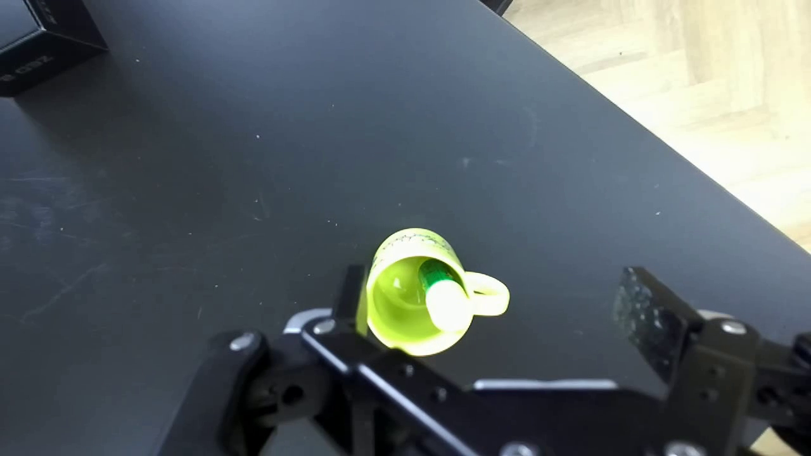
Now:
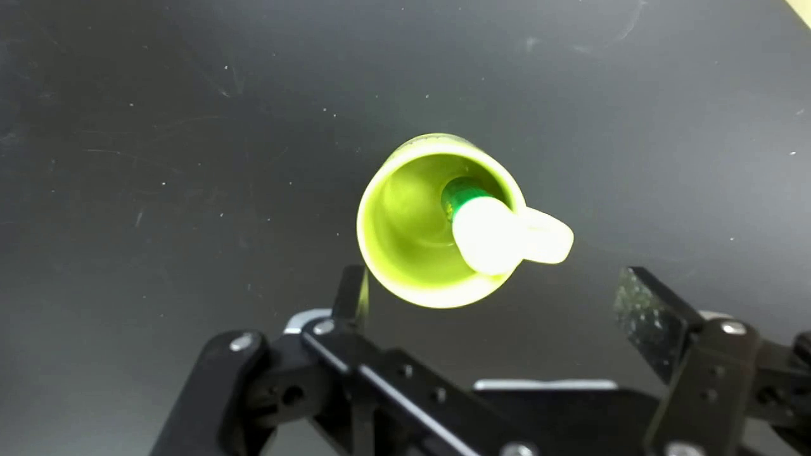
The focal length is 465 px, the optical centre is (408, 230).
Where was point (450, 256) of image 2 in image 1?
[426, 317]
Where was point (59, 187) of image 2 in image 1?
[139, 297]
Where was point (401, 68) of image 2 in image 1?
[379, 187]
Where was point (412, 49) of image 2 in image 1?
[385, 174]
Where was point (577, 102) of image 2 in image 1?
[504, 196]
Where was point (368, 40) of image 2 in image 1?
[354, 172]
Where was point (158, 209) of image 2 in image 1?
[213, 304]
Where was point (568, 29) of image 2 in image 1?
[490, 150]
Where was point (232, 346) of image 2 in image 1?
on the gripper
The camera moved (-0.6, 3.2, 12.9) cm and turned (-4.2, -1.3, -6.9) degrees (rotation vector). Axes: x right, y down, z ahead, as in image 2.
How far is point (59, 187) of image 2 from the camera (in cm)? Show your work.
Match in image 1: (139, 297)
Lens distortion: small
Without the rotation = (139, 297) rotated by (4.2, 1.3, 6.9) degrees = (150, 230)
Parallax in x = 150 - 59 = 91 px
Pixels from centre = 150 - 408 = -258 px
Depth = (focal length * move right - pixels from centre * move ahead) / parallax = (465 * (-0.6) - (-258) * 12.9) / 91 = (-279 - (-3328.2)) / 91 = 3049.2 / 91 = 33.5 cm
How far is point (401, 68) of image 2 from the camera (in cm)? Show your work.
Match in image 1: (379, 187)
Lens distortion: small
Without the rotation = (379, 187) rotated by (4.2, 1.3, 6.9) degrees = (397, 150)
Parallax in y = 150 - 68 = 82 px
Pixels from centre = 150 - 230 = -80 px
Depth = (focal length * move down - pixels from centre * move ahead) / parallax = (465 * 3.2 - (-80) * 12.9) / 82 = (1488 - (-1032)) / 82 = 2520 / 82 = 30.7 cm
